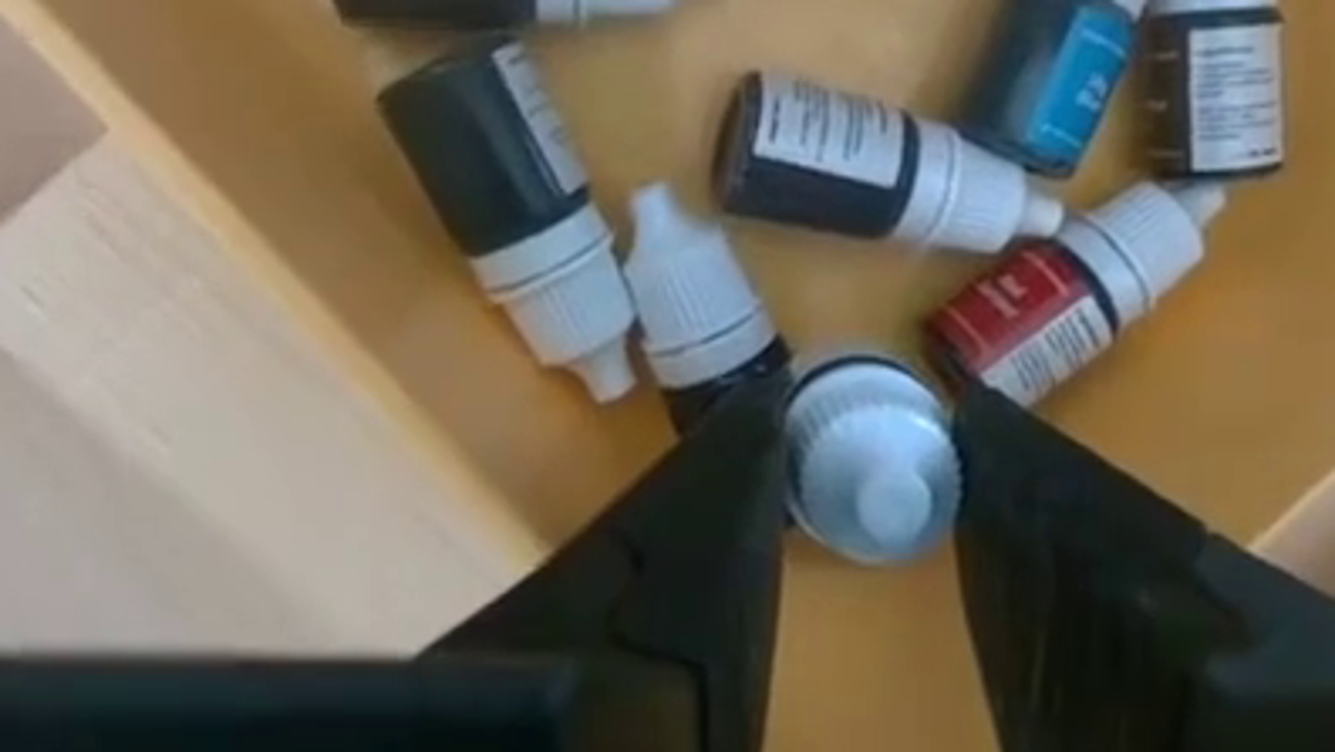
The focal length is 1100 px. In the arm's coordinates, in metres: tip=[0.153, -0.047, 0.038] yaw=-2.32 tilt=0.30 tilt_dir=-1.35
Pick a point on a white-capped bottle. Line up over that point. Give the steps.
White-capped bottle: at (868, 460)
Where the gripper would land: (880, 440)
Offset right in the image ≈ -0.004 m
Offset up in the image ≈ 0.002 m
Image right, in the arm's axes = (cos(yaw), sin(yaw)) = (cos(-2.32), sin(-2.32)) = (-0.681, -0.732)
Image up, in the arm's axes = (-sin(yaw), cos(yaw)) = (0.732, -0.681)
Move = offset right * image right + offset up * image up = -0.004 * (-0.681, -0.732) + 0.002 * (0.732, -0.681) = (0.004, 0.002) m
New position = tip + move = (0.153, -0.047) + (0.004, 0.002) = (0.157, -0.045) m
Distance to move = sqrt(0.004^2 + 0.002^2) = 0.004 m
Already lined up (within 0.02 m)? 0.004 < 0.02, so yes
